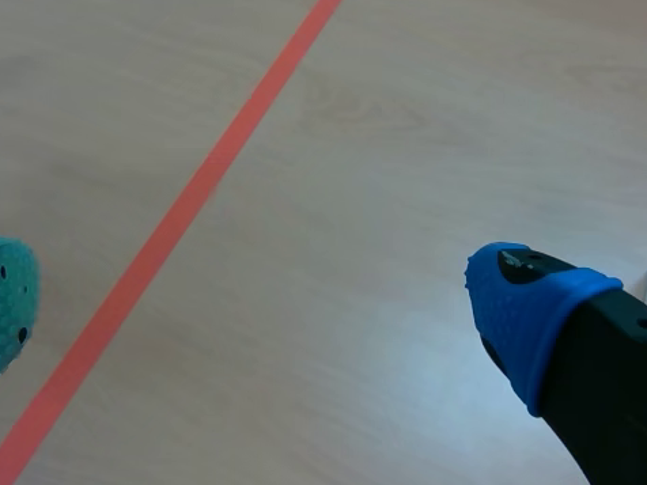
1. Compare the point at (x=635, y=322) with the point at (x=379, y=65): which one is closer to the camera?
point at (x=635, y=322)
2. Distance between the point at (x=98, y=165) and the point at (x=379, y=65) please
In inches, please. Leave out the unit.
9.6
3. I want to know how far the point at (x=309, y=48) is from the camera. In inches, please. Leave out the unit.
18.5
